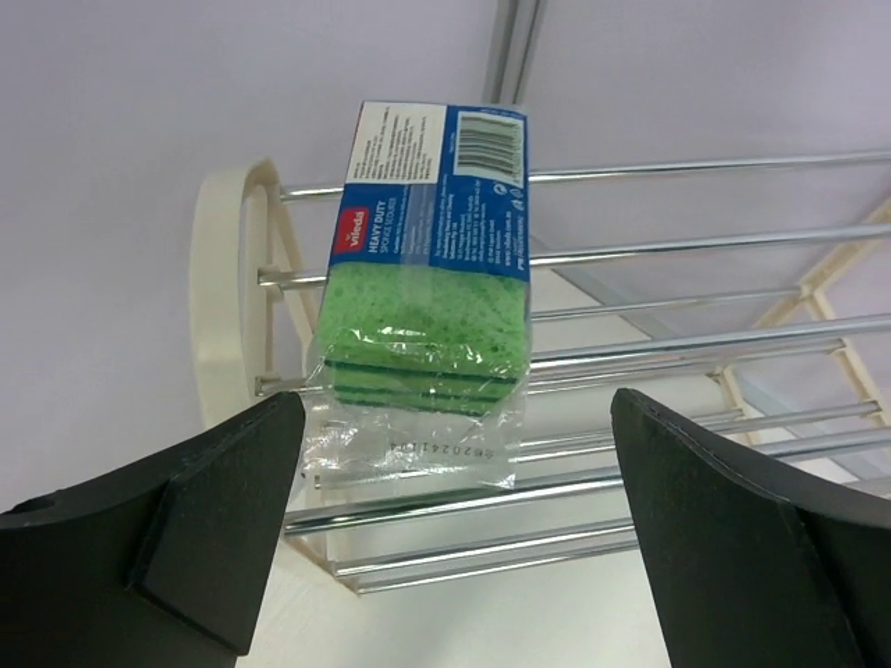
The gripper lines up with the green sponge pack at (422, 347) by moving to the left.
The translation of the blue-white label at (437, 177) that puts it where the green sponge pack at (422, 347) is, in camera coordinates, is 0.4 centimeters to the left, 6.6 centimeters down and 2.9 centimeters back.
